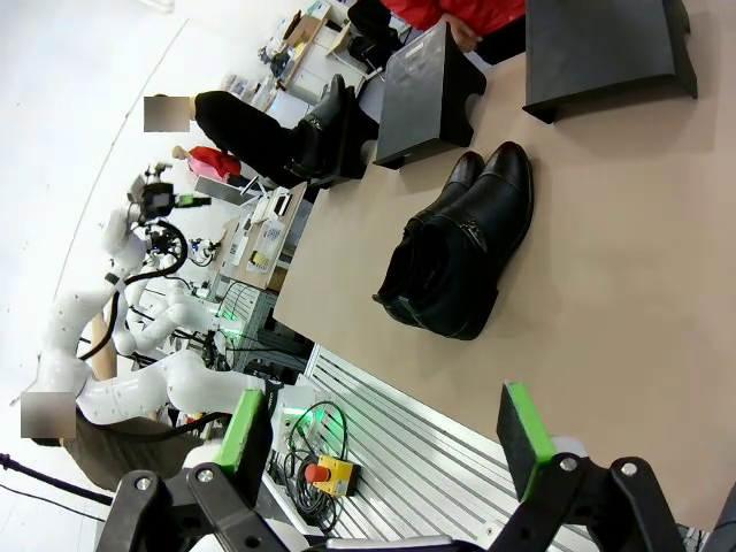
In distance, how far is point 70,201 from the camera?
3.417 m

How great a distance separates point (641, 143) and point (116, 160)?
4.513 metres

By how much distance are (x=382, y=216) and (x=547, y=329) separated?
19.47 inches

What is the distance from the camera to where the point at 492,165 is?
51.2 centimetres

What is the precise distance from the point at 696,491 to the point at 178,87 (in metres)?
4.938

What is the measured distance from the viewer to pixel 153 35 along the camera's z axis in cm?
364.6

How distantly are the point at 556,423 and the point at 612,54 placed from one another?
384 mm

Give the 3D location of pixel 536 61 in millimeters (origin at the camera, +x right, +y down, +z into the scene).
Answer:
(211, -281, 442)

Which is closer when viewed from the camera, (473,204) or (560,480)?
(560,480)

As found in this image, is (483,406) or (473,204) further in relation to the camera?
(473,204)

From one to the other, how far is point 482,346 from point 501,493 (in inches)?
9.12

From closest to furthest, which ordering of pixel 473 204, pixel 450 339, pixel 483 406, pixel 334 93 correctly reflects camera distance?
1. pixel 483 406
2. pixel 473 204
3. pixel 450 339
4. pixel 334 93

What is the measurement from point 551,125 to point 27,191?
4682 millimetres

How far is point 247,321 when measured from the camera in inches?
81.73

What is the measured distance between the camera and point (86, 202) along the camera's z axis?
11.479 feet

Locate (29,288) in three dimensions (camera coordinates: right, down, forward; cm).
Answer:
(-348.4, 3.8, 323.8)

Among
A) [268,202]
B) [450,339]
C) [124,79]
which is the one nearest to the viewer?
[450,339]

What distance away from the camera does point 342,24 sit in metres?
3.622

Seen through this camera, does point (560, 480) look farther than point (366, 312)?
No

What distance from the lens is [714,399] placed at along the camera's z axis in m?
0.231

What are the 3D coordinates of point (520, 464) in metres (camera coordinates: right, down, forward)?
(0.048, 0.057, 0.118)

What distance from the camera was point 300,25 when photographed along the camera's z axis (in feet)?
11.447

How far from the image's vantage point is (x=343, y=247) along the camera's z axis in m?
0.948
